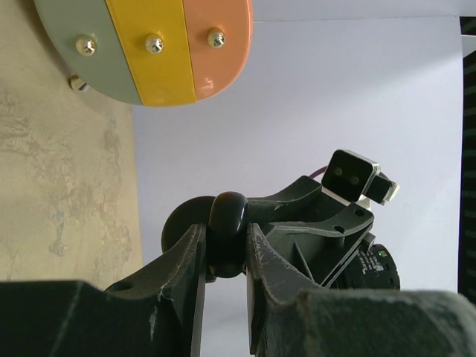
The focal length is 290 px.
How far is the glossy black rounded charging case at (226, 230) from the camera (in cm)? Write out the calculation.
Physical span ≈ 4.2 cm
Edge pixels: (223, 276), (230, 192)
Apparent span = √((230 − 223)² + (276 − 192)²) = 84 px
Depth = focal length × physical span ÷ apparent span = 290 × 4.2 ÷ 84 = 14.5 cm
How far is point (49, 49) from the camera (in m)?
0.357
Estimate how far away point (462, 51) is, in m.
0.862
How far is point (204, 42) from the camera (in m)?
0.354
